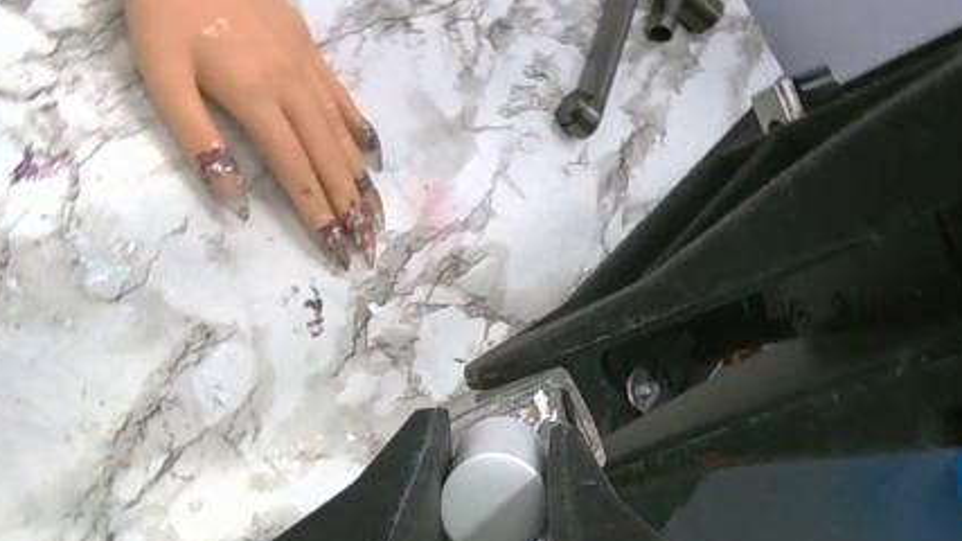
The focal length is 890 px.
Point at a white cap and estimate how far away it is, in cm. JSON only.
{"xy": [492, 501], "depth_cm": 10.3}
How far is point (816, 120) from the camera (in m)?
0.157
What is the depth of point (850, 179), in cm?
13.8
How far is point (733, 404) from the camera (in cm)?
15.9
